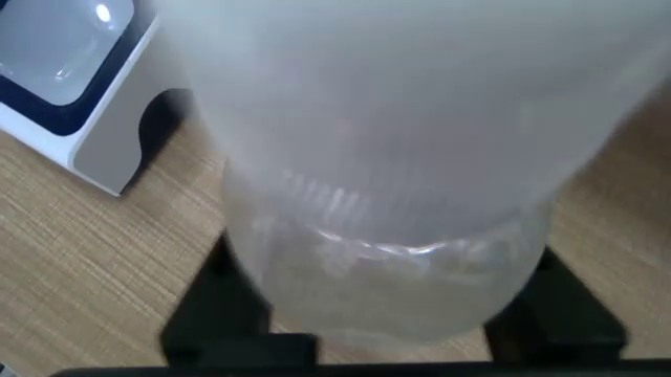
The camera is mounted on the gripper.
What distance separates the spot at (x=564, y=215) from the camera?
0.221 m
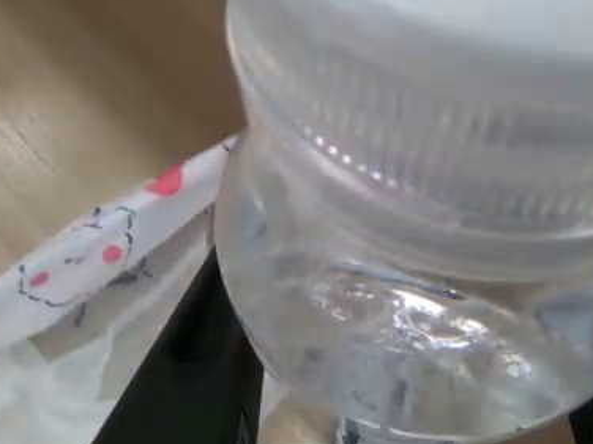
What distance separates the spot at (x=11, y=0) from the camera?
0.574 m
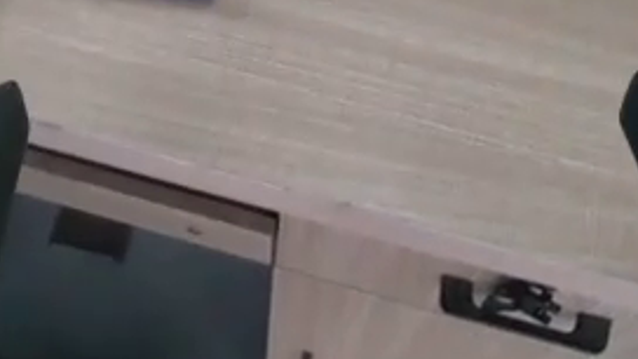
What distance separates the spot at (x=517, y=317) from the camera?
0.496 m
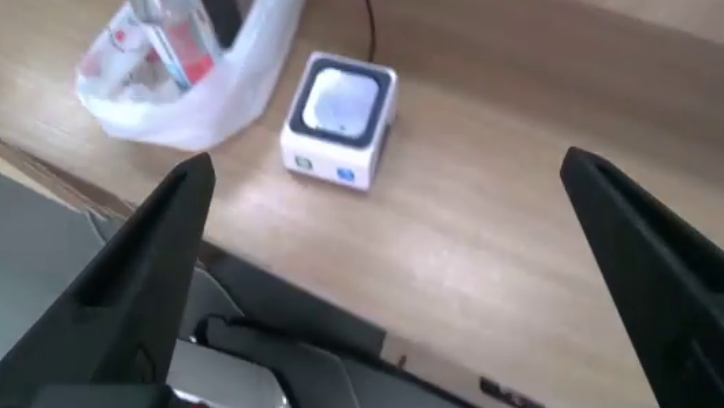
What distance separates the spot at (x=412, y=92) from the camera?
0.520 m
